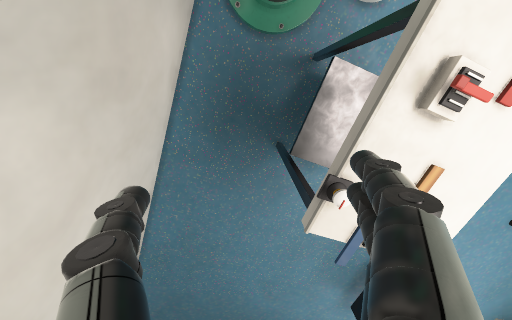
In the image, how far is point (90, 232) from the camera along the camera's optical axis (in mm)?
83

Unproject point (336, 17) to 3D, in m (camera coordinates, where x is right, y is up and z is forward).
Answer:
(0.443, 0.784, 1.050)

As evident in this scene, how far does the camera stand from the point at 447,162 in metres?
0.483

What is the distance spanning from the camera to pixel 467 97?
38.7 cm

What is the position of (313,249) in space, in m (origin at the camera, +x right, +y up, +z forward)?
(0.493, -0.767, 1.635)

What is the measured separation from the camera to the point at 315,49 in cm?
110.0

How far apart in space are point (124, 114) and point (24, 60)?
37.0 cm

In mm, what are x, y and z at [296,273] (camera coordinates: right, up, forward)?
(366, -1027, 1727)

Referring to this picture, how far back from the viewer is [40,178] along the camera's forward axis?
460mm

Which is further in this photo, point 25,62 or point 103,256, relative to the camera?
point 25,62

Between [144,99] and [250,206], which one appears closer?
[144,99]

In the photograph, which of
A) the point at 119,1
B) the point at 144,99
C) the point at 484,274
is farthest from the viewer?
the point at 484,274

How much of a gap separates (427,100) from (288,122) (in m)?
0.853

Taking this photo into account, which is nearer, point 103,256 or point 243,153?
point 103,256

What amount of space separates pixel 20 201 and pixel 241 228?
1253 mm

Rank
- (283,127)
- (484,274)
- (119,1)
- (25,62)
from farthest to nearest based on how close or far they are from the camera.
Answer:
1. (484,274)
2. (283,127)
3. (119,1)
4. (25,62)

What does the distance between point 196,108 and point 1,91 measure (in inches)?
34.61

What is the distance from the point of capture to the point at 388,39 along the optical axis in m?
1.099

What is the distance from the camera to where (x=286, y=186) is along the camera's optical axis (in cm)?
140.7

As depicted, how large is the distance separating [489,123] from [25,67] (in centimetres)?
98.9

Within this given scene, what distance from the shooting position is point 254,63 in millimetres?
1111

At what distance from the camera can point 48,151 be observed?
457mm

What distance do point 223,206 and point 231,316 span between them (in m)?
1.284
